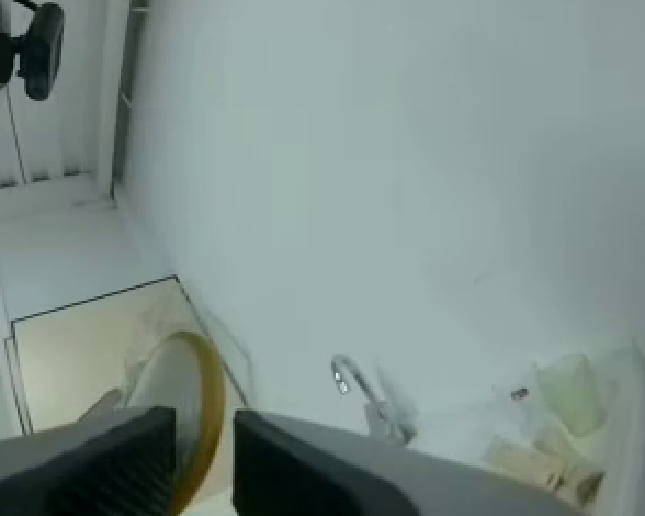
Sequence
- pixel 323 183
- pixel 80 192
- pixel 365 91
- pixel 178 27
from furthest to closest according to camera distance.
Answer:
pixel 80 192
pixel 178 27
pixel 323 183
pixel 365 91

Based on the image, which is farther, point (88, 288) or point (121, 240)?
point (121, 240)

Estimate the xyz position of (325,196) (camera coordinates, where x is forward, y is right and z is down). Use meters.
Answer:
(0.790, 0.010, -0.144)

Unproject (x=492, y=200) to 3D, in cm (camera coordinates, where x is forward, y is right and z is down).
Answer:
(54.9, 28.0, -8.8)

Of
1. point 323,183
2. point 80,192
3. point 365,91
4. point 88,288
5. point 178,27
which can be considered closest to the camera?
point 365,91

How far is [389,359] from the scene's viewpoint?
0.775 metres

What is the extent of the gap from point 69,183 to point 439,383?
7.705 ft

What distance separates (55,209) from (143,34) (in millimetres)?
1397

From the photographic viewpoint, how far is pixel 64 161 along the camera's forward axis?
5.388 feet

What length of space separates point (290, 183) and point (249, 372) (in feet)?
2.589

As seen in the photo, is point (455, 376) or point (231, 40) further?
point (231, 40)

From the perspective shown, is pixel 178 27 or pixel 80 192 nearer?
pixel 178 27

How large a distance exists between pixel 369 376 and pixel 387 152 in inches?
20.43

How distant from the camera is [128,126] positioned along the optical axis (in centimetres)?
163.0

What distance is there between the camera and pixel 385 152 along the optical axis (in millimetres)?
658

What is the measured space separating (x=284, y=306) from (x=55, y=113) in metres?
1.683

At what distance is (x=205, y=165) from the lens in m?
1.135

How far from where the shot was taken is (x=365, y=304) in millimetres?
791

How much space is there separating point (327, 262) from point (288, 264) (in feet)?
0.496

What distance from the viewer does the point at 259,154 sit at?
908mm

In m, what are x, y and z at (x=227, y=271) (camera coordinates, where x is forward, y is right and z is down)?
(1.205, -0.352, 0.052)

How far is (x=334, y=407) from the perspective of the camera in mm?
946

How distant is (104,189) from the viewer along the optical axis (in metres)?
1.940
